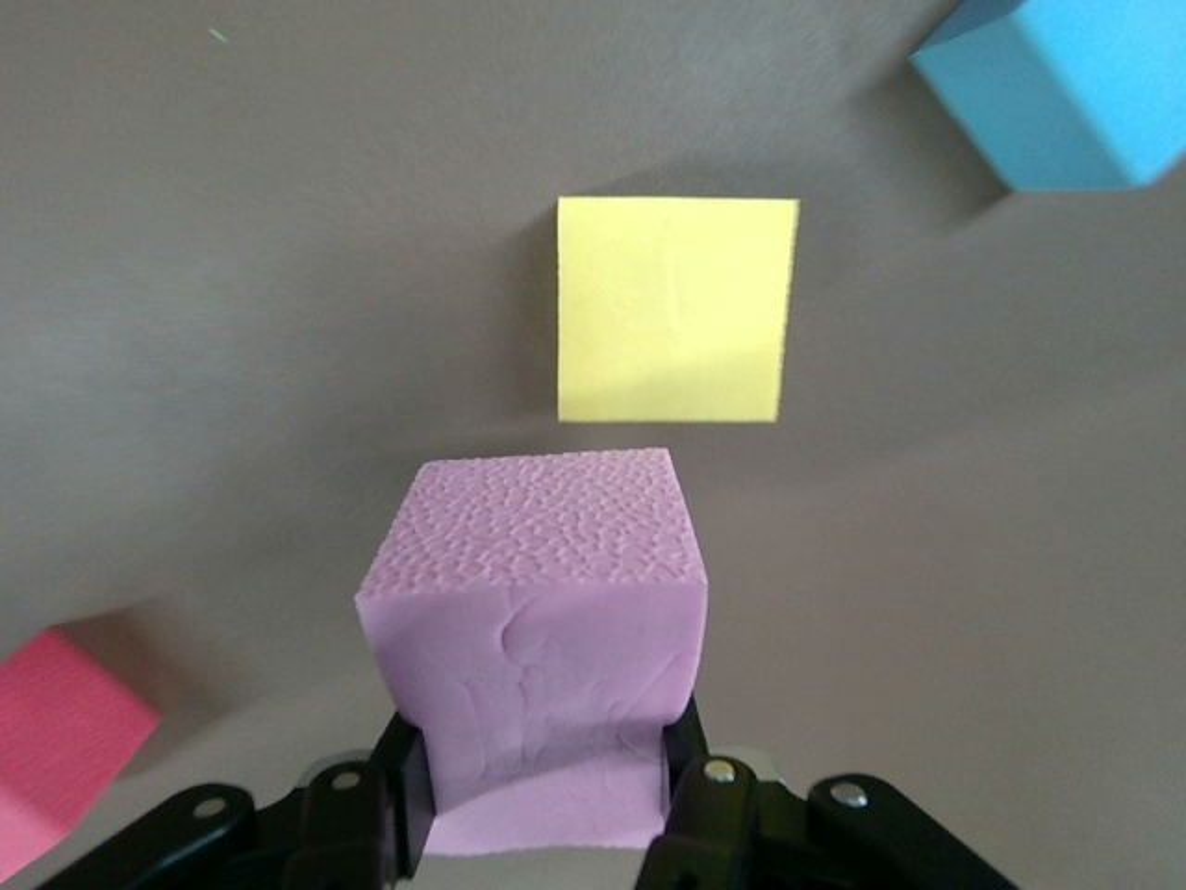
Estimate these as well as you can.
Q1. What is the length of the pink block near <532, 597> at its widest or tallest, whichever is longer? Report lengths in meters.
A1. 0.082

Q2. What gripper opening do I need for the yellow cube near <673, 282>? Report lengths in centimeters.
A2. 5.9

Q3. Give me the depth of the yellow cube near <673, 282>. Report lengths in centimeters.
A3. 18.5

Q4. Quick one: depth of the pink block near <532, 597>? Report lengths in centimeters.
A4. 12.2

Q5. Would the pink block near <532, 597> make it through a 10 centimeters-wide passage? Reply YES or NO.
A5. YES

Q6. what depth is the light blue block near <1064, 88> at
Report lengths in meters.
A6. 0.182

